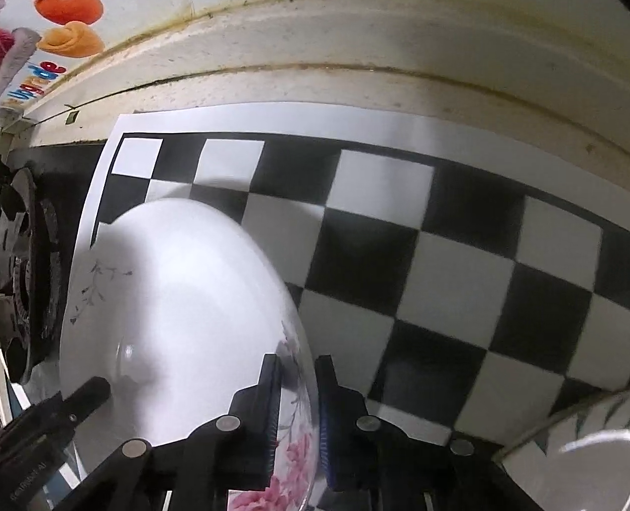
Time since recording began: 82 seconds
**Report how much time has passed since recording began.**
82 seconds

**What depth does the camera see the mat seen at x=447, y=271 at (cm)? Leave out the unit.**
12.5

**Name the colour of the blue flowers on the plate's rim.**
Pink, not blue.

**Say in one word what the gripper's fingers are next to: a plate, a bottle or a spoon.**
Plate

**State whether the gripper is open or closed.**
The gripper is slightly open, with its fingers on either side of a dish's rim.

